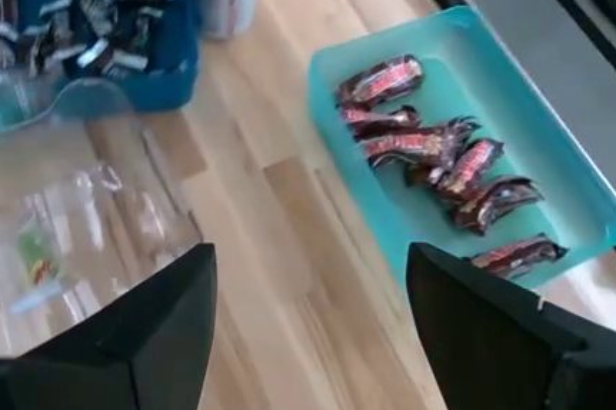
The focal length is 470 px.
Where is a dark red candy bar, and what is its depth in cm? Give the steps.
Location: (395, 76)
Endpoints: (373, 67), (386, 100)
Apparent size = sqrt((386 - 373)^2 + (100 - 67)^2) = 35 px
Real size: about 3.4 cm
Distance from the camera = focal length * real size / apparent size = 470 * 3.4 / 35 = 45.7 cm
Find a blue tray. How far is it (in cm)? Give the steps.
Location: (476, 85)
Endpoints: (359, 206), (548, 105)
Apparent size = sqrt((548 - 359)^2 + (206 - 105)^2) = 214 px
Real size: about 20.1 cm
Distance from the camera = focal length * real size / apparent size = 470 * 20.1 / 214 = 44.1 cm
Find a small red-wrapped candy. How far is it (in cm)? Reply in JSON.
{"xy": [509, 192], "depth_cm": 41.1}
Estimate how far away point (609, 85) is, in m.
1.65
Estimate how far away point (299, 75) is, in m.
0.47
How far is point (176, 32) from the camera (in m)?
0.47
